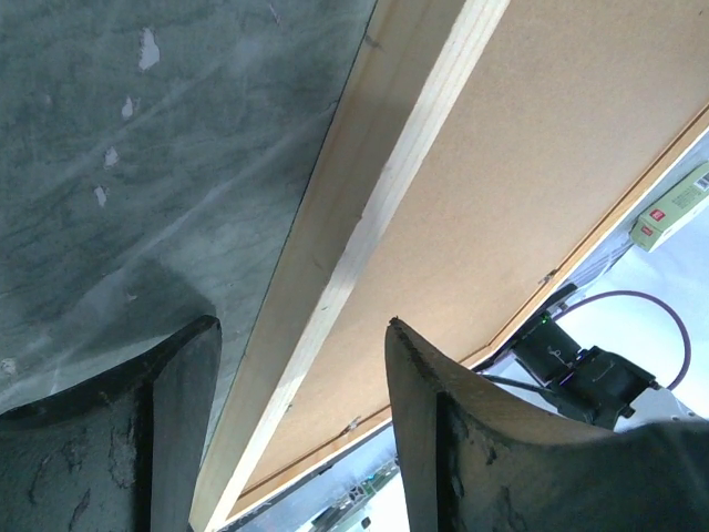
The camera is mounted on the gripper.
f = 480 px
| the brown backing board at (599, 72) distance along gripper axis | 3.4 inches |
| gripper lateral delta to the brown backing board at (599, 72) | 4.3 inches to the right |
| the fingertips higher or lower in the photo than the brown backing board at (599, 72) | lower |
